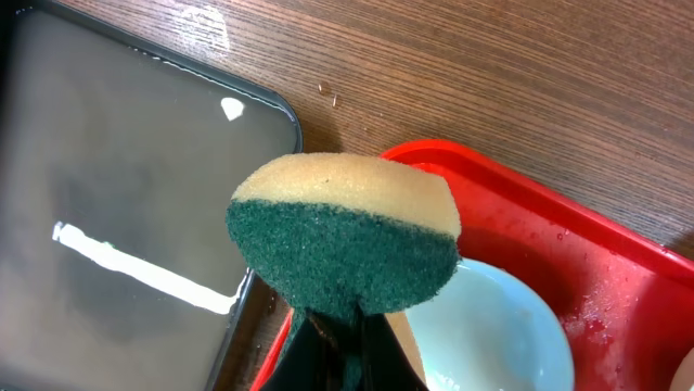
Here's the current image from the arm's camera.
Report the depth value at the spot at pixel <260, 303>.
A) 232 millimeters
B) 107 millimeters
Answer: A) 232 millimeters
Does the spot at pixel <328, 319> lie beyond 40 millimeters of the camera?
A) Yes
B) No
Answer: A) Yes
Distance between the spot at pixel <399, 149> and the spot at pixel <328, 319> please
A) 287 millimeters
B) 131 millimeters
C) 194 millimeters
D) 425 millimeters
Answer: B) 131 millimeters
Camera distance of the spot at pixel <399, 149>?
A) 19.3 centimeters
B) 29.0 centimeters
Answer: A) 19.3 centimeters
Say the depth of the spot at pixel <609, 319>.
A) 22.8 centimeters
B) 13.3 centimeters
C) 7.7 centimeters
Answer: A) 22.8 centimeters
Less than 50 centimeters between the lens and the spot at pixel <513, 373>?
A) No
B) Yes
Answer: B) Yes
